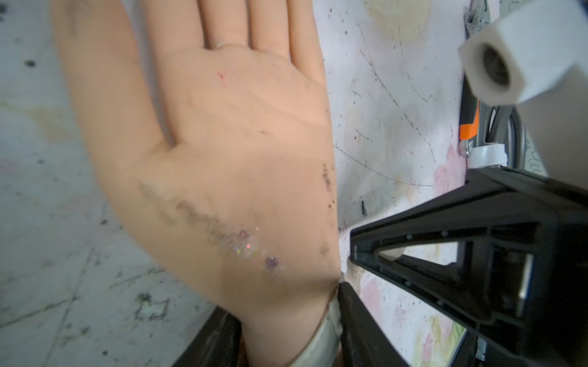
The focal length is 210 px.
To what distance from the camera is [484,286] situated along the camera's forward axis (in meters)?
0.10

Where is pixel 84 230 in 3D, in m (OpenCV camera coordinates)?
(-0.065, 0.015, 0.065)

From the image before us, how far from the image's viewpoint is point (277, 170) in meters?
0.07

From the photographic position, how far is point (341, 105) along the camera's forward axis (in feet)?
0.41

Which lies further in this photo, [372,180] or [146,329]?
[372,180]

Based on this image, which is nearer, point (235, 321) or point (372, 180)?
point (235, 321)

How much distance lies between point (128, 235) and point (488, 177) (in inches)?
6.56

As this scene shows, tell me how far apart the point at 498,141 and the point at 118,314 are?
0.39 meters

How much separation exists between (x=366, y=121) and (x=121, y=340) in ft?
0.52

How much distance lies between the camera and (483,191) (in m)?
0.10

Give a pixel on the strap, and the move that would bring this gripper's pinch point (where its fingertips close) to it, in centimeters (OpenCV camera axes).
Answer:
(330, 330), offset (1.5, 0.4, -1.7)

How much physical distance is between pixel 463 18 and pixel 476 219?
0.866 feet

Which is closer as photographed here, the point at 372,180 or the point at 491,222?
the point at 491,222

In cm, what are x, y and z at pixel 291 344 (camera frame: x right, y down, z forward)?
(0.1, 5.5, 7.3)

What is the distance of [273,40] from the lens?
84 mm

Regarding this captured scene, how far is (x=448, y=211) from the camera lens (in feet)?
0.32

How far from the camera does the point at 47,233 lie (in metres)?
0.06

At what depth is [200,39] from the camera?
0.234ft
